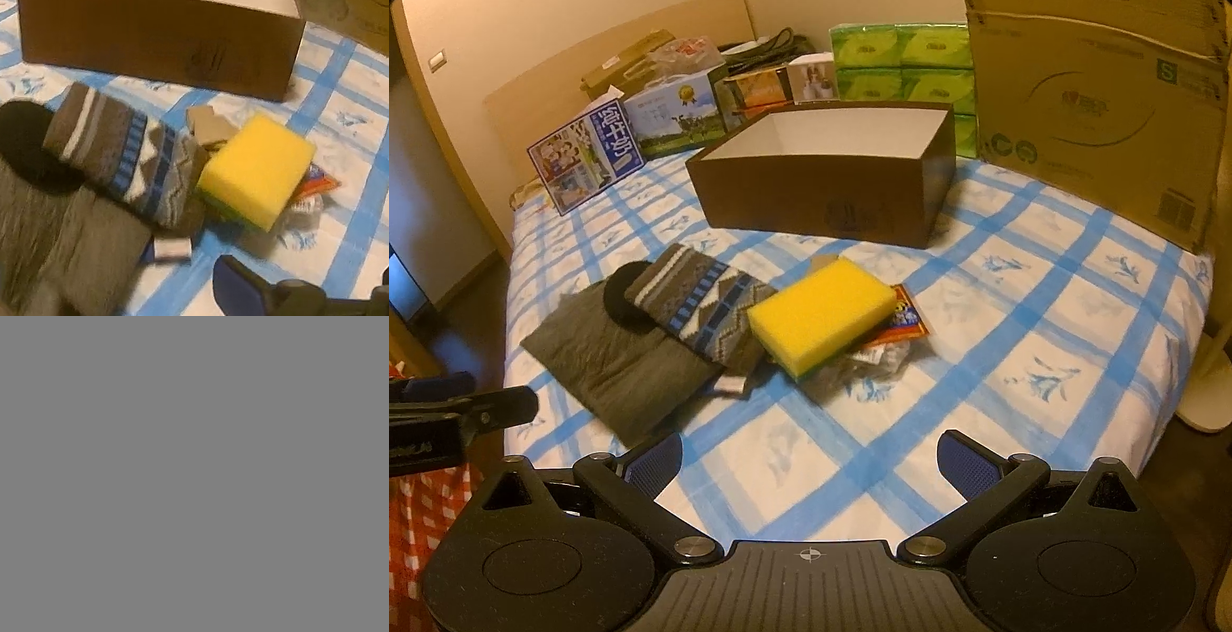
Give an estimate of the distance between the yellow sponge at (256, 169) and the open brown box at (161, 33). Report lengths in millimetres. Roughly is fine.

~222 millimeters

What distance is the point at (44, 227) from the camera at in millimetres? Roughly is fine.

~305 millimeters

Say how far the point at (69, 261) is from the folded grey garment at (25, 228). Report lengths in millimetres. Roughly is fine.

~51 millimeters

